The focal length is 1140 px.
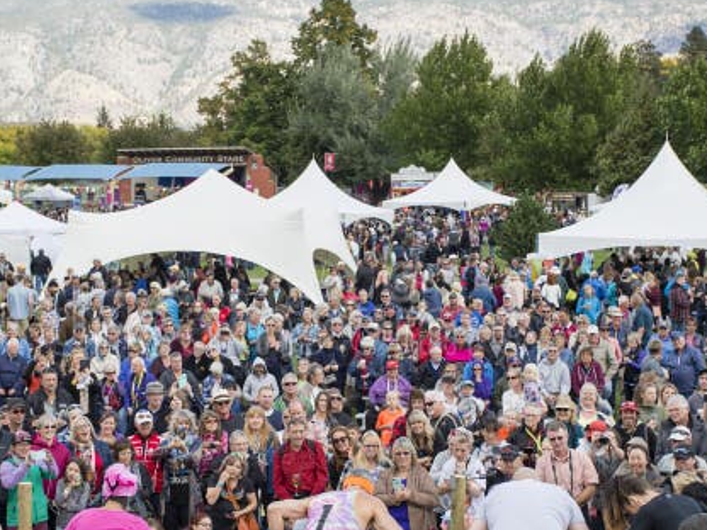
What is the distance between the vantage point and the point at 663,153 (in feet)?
67.6

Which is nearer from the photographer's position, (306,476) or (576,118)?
(306,476)

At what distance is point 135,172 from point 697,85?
40.0 m

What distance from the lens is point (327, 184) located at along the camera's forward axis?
2918cm

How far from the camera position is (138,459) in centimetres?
918

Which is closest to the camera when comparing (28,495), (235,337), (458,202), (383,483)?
(28,495)

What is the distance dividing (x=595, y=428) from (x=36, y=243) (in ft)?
62.2

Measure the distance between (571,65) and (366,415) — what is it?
125 feet

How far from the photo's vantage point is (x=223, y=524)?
8588 mm

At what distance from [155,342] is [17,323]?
536 cm

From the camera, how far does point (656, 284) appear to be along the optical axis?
18.1m

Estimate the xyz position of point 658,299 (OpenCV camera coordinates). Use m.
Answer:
(4.65, 0.54, 17.60)

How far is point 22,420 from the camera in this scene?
10207mm

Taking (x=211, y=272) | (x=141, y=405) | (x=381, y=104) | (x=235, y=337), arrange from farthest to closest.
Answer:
1. (x=381, y=104)
2. (x=211, y=272)
3. (x=235, y=337)
4. (x=141, y=405)

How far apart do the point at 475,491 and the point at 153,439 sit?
2765mm

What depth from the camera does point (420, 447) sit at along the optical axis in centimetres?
981

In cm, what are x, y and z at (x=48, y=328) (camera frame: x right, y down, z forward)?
(-400, 83, 1470)

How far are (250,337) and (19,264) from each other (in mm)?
12667

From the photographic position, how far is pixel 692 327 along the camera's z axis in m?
13.6

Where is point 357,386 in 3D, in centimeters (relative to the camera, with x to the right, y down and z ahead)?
(5, 144, 1339)

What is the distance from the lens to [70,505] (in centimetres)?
854

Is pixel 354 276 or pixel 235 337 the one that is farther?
pixel 354 276

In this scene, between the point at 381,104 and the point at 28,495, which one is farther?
the point at 381,104
